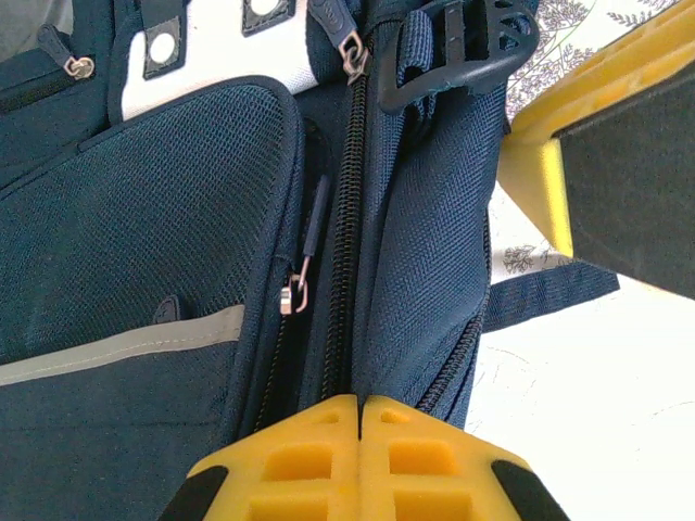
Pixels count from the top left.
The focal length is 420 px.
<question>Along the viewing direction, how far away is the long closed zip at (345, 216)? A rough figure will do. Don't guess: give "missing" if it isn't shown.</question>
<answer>Roughly 12 cm.</answer>
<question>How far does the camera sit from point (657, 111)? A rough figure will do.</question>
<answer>Roughly 8 cm.</answer>
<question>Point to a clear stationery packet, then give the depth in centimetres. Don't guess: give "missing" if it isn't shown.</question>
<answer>missing</answer>
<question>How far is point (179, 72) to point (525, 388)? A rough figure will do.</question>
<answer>Roughly 26 cm.</answer>
